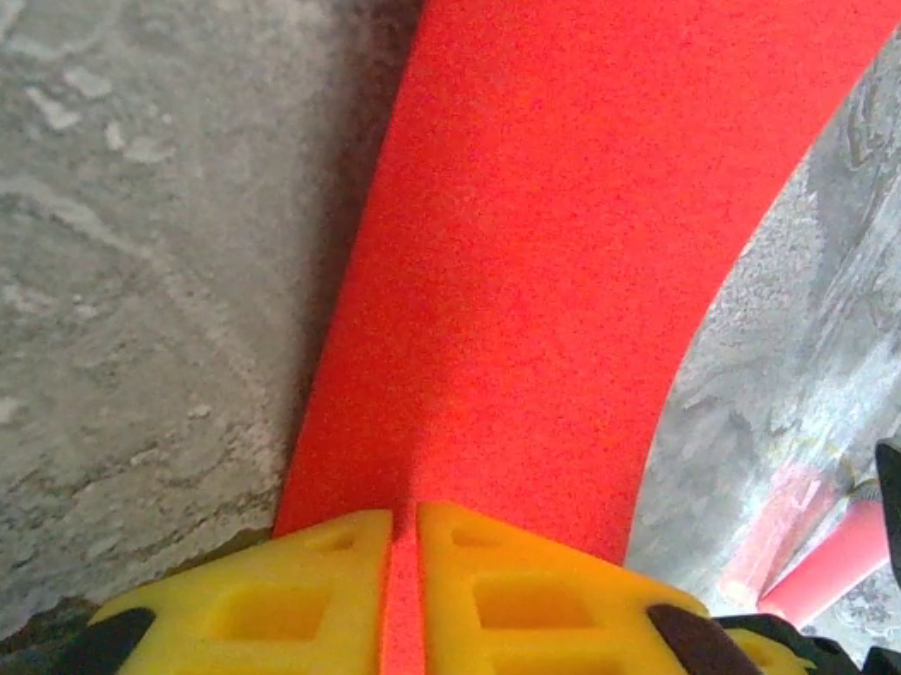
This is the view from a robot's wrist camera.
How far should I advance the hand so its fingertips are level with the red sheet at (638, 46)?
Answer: Something like 0.8 inches.
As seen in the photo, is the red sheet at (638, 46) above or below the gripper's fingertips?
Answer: The red sheet at (638, 46) appears above the gripper's fingertips in the photo.
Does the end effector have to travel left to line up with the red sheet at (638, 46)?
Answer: No
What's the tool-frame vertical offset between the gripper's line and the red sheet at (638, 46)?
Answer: Should be 2.5 inches up.
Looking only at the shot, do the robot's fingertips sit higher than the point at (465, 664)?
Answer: Yes.
